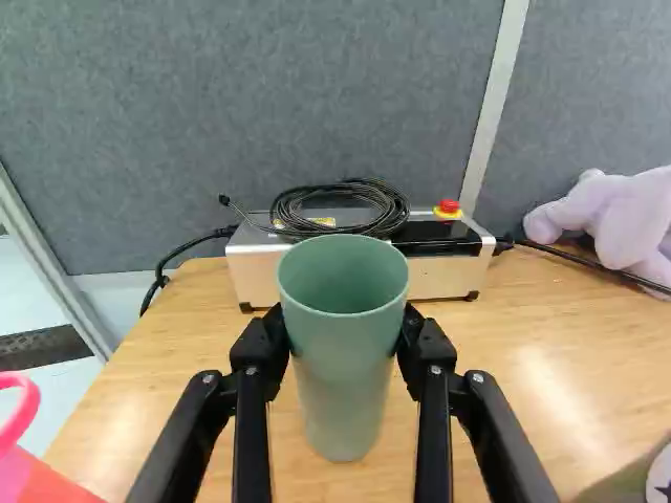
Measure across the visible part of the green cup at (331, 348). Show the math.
Actual span ~ 6.0 cm
Endpoints: (292, 355), (397, 338)
Span in pixels = sqrt((397 - 292)**2 + (355 - 338)**2) = 106 px
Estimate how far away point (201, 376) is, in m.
0.118
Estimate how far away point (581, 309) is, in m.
0.353
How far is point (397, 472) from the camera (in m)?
0.196
